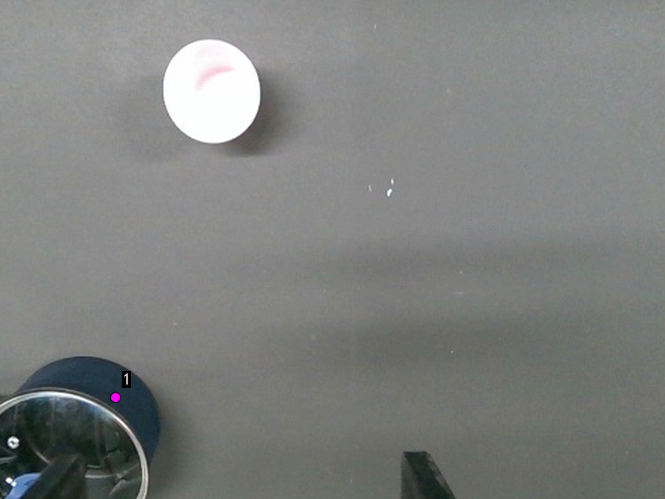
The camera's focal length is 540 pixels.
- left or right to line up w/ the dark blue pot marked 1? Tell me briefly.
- The dark blue pot marked 1? left.
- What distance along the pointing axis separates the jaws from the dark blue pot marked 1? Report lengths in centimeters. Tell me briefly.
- 36.5 cm in the pointing direction.
